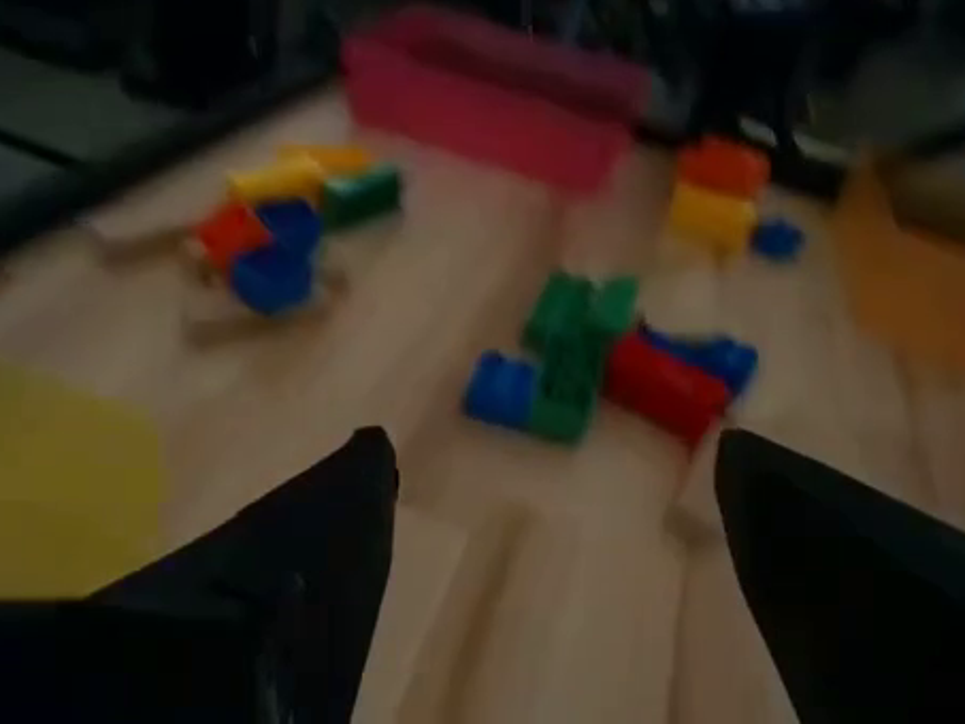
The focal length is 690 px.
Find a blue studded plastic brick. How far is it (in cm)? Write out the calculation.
Position in the image: (501, 392)
Edge pixels: (491, 423), (512, 360)
Span in the image = √((512 - 491)² + (423 - 360)²) = 66 px
Physical span ≈ 3.4 cm
Depth = focal length · physical span / span in the image = 690 · 3.4 / 66 = 35.5 cm
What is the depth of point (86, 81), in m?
2.418
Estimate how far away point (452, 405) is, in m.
0.359
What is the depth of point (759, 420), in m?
0.378
